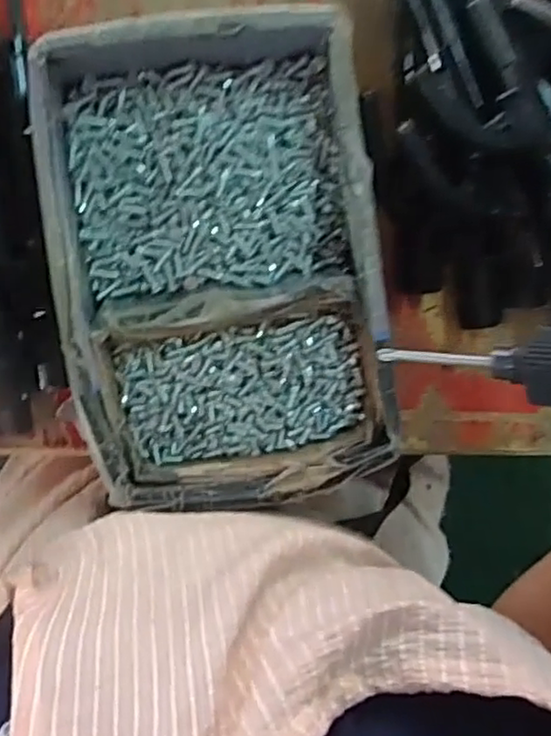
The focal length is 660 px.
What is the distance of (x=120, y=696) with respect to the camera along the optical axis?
23.3 centimetres

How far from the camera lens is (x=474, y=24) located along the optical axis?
14.53 inches

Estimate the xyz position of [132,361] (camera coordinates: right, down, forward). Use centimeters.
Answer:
(-8.3, -0.4, 38.8)

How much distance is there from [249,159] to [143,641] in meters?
0.269

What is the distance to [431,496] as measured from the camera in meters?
0.542

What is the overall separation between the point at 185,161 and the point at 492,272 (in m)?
0.197

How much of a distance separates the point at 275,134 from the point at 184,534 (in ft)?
0.773

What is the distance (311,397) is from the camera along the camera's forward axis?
1.329 feet

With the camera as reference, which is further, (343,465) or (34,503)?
(34,503)

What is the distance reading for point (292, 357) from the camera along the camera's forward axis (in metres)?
0.400

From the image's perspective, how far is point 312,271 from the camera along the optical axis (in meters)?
0.409

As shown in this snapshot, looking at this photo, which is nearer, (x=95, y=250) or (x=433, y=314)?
(x=95, y=250)

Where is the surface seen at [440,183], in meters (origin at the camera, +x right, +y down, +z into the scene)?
(0.097, -0.108, 0.388)

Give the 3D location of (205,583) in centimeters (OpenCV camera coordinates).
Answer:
(-3.0, 9.4, 29.0)

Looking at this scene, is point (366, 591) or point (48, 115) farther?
point (48, 115)

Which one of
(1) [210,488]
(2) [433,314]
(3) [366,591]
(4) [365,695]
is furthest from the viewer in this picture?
(2) [433,314]

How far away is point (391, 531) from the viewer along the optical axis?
0.497 m

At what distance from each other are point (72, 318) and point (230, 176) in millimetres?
126

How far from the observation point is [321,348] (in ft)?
1.320

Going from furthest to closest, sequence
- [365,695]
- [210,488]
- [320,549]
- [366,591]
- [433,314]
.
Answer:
[433,314] → [210,488] → [320,549] → [366,591] → [365,695]

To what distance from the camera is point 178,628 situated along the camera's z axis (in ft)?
0.858

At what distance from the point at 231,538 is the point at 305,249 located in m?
0.178

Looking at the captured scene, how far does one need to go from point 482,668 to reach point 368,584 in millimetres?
70
